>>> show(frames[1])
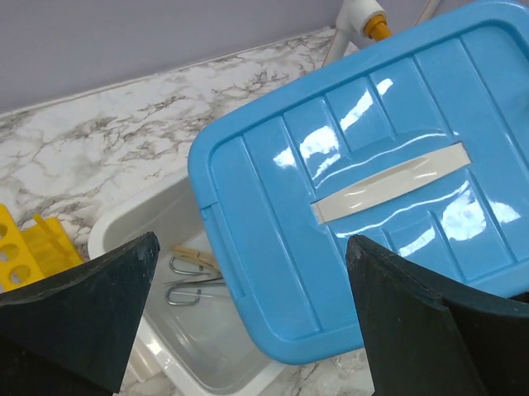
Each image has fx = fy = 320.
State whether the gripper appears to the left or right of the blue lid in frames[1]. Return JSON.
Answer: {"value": "left"}
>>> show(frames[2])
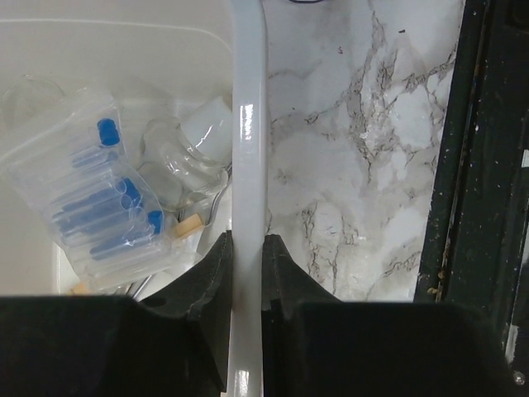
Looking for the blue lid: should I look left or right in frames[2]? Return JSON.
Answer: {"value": "left"}
